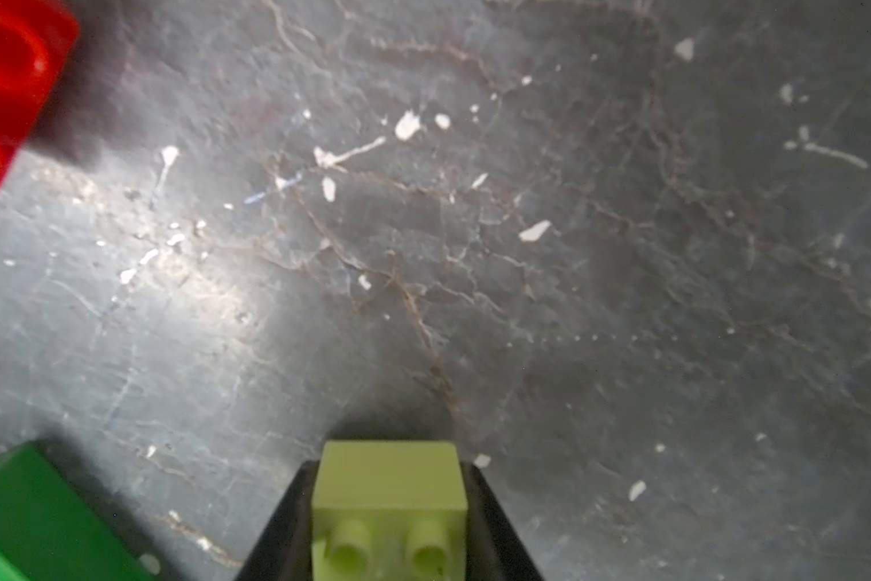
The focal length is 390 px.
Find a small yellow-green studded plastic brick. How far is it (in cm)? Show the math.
Pixel: (390, 505)
Opposite edges: (312, 522), (465, 522)
Span in the image = 465 - 312 = 153 px
Actual span ~ 3.0 cm
Depth = focal length * actual span / span in the image = 390 * 3.0 / 153 = 7.6 cm
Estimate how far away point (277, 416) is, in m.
0.098
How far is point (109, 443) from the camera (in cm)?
9.6
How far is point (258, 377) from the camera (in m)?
0.094
